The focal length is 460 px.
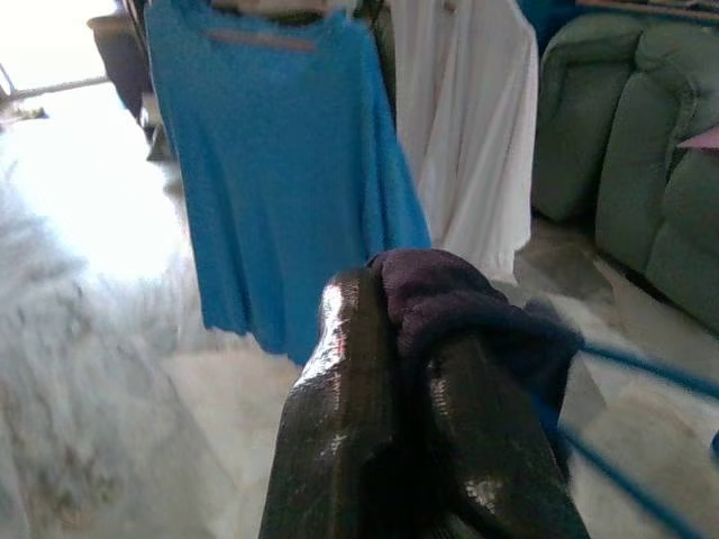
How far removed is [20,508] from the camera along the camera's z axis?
79.4 cm

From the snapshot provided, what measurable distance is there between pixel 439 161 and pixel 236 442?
0.652 m

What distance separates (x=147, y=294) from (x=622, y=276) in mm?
1230

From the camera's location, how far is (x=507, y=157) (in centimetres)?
73.3

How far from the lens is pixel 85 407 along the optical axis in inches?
36.81

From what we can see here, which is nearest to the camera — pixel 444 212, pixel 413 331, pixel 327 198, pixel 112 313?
pixel 413 331

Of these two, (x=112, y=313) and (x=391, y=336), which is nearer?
(x=391, y=336)

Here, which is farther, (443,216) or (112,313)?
(112,313)

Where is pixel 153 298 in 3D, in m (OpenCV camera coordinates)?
(-0.545, 0.075, 1.174)

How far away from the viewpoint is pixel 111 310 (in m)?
1.149

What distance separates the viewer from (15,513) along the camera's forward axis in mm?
789

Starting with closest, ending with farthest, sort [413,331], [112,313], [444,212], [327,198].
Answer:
[413,331] < [327,198] < [444,212] < [112,313]

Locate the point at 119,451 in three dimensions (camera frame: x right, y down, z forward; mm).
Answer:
(-465, 349, 860)

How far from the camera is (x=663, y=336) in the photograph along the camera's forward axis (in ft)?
3.281

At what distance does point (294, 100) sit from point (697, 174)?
0.779 meters

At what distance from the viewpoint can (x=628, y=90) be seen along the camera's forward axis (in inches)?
37.69

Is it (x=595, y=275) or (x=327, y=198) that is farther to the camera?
(x=595, y=275)

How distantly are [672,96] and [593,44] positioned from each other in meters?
0.201

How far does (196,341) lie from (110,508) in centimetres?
36.8

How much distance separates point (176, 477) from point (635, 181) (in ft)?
3.681

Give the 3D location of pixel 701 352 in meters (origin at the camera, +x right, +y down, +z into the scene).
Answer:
(0.727, 0.178, 0.968)

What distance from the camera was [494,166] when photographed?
0.750 meters

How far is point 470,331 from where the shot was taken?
68 millimetres
